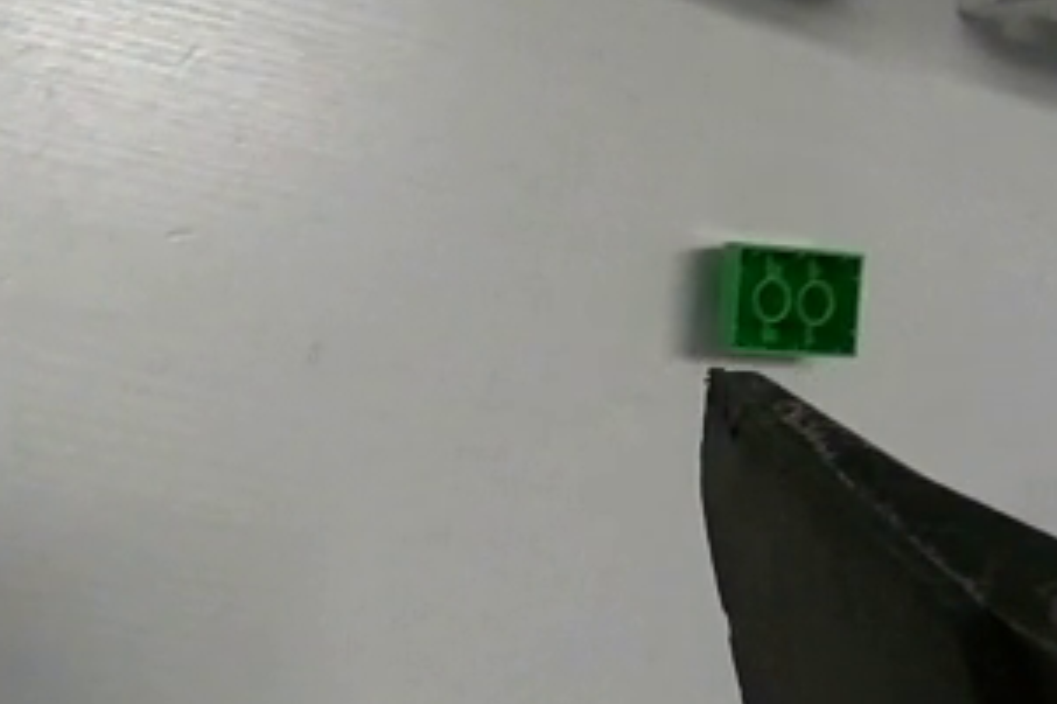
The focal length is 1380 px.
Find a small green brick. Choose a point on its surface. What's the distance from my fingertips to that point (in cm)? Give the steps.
Where the fingertips would meet: pixel (326, 399), depth ~ 14.9 cm
Small green brick: pixel (789, 299), depth ~ 40.4 cm
Ahead = object depth - fingertip depth = 40.4 - 14.9 = 25.5 cm
Right of the fingertips ~ 12.7 cm
Down from the fingertips ~ -0.1 cm
Straight-line distance = sqrt(ahead**2 + right**2 + down**2) = sqrt(25.5**2 + 12.7**2 + (-0.1)**2) = 28.5 cm
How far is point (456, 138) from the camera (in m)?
0.38
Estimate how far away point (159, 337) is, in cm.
35.3
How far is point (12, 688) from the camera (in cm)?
34.0
